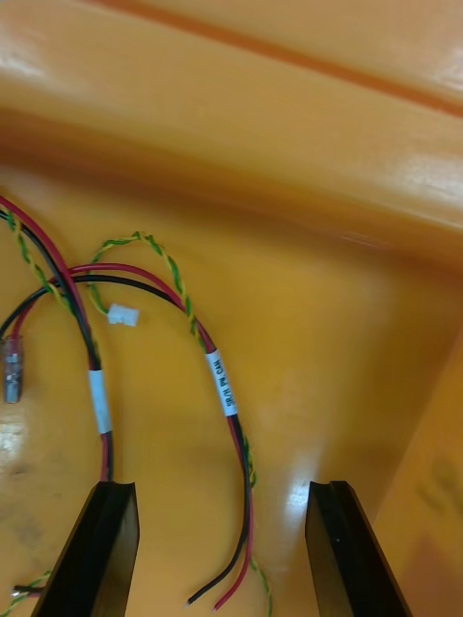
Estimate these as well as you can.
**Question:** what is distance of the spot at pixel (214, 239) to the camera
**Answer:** 11.9 centimetres

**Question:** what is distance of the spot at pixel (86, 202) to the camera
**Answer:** 11.4 centimetres

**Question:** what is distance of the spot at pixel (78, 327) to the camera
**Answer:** 12.4 centimetres

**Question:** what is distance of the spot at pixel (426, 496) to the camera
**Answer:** 12.9 centimetres

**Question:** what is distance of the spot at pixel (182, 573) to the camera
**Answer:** 15.4 centimetres

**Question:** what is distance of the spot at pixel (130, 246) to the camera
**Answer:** 11.8 centimetres

